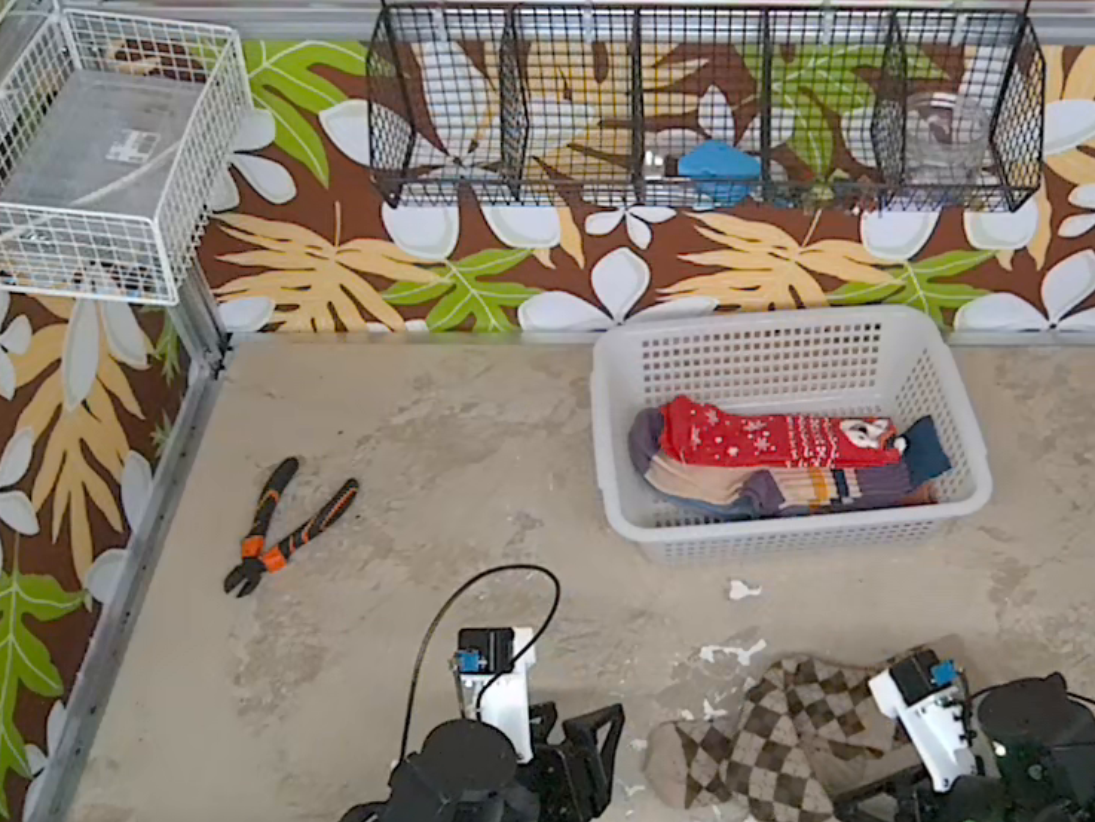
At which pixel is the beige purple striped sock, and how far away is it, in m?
(911, 477), 1.049 m
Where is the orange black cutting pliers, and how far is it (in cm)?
(259, 556), 103.4 cm
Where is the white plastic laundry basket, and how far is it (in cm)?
(795, 422), 109.9 cm
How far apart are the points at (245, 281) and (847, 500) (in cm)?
70.3
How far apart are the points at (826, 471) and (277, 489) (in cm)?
54.5
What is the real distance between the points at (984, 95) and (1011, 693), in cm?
56.2
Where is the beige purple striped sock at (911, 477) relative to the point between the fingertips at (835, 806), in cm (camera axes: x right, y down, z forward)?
10.6, -24.2, 22.6
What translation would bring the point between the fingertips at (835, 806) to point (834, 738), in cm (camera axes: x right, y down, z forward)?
1.3, -2.7, 9.3
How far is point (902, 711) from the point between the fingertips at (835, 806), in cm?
10.9
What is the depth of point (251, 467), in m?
1.12
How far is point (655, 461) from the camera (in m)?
1.05
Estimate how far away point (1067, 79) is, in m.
1.02
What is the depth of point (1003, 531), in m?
1.07
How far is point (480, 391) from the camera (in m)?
1.19
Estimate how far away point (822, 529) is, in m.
0.99
